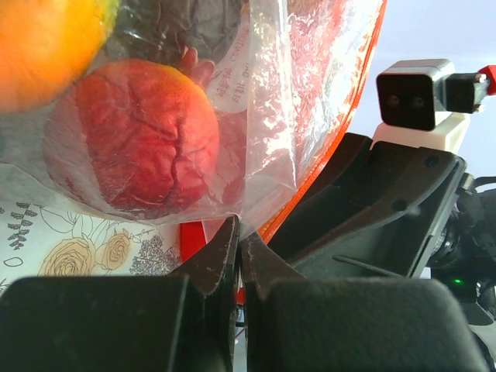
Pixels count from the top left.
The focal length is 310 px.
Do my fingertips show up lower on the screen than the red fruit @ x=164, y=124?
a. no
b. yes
b
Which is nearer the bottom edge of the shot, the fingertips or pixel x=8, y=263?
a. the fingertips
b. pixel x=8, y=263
b
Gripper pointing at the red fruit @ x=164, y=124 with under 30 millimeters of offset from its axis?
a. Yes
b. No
b
